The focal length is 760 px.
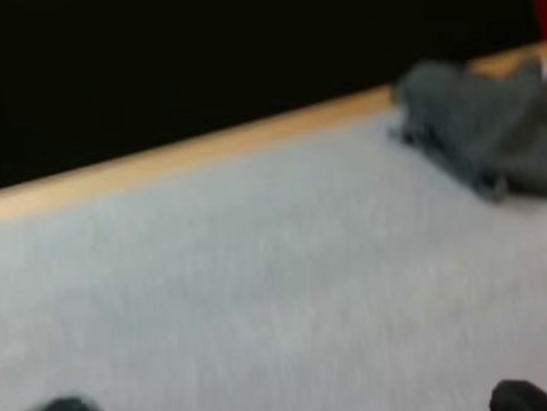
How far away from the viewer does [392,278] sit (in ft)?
2.09

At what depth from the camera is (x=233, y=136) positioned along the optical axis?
0.87 meters

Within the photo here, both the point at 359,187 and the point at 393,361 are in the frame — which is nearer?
the point at 393,361

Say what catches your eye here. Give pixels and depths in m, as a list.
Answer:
- folded dark grey-green towel (518, 136): 0.739 m

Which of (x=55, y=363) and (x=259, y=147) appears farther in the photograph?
(x=259, y=147)

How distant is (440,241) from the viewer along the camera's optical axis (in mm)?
670

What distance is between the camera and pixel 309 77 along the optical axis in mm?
1364

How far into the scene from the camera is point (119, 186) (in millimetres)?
803

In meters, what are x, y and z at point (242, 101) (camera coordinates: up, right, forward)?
(0.179, -0.053, 1.332)

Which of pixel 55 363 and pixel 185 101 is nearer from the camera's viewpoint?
pixel 55 363

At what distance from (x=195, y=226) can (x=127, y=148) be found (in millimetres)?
601

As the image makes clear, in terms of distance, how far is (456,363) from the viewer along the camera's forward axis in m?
0.55

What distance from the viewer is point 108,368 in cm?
57.6

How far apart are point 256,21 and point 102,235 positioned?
2.320 feet

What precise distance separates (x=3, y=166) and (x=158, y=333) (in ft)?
2.48

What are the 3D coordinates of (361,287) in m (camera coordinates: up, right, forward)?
(-0.067, 0.073, 0.630)

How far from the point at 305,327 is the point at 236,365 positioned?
0.06 m

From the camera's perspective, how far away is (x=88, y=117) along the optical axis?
1.27 metres
